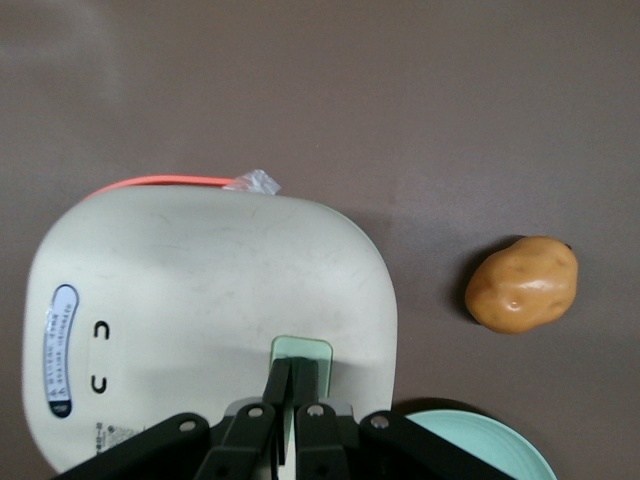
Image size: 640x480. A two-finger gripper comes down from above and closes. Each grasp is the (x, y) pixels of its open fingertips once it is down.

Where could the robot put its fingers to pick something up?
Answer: [[493, 237], [540, 331]]

